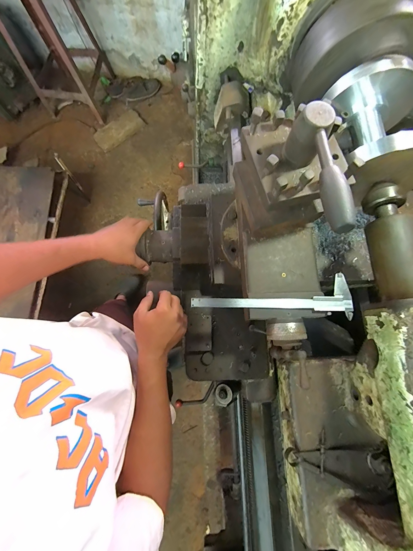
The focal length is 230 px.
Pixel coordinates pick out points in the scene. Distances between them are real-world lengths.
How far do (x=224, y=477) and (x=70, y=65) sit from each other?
8.323ft

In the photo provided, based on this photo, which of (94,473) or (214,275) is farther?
(214,275)

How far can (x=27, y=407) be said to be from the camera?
0.218m

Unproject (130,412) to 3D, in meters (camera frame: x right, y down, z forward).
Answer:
(-0.126, 0.227, 0.381)

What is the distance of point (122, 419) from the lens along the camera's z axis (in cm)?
36.7

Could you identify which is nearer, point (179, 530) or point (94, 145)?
point (179, 530)

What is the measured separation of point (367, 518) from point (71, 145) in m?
2.221

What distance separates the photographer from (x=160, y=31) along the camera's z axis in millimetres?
1525

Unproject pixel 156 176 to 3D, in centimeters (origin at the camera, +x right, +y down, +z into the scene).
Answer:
(-36.2, -70.8, 165.3)

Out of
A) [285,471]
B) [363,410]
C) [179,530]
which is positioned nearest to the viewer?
[363,410]

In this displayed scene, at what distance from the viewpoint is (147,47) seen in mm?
1648

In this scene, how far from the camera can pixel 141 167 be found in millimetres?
1672

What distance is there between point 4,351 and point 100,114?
2081mm

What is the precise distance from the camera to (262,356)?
19.82 inches

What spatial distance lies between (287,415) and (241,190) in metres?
0.462

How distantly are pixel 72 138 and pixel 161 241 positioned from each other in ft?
5.577

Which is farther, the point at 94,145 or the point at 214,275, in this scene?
the point at 94,145

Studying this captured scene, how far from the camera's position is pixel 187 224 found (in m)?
0.560

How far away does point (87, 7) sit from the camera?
1457mm

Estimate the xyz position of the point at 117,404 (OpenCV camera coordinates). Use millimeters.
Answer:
(-139, 200, 358)

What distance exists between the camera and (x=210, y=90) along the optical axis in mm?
748

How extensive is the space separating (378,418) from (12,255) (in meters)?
0.652

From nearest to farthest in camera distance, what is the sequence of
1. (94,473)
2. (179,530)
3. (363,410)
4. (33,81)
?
(94,473) < (363,410) < (179,530) < (33,81)
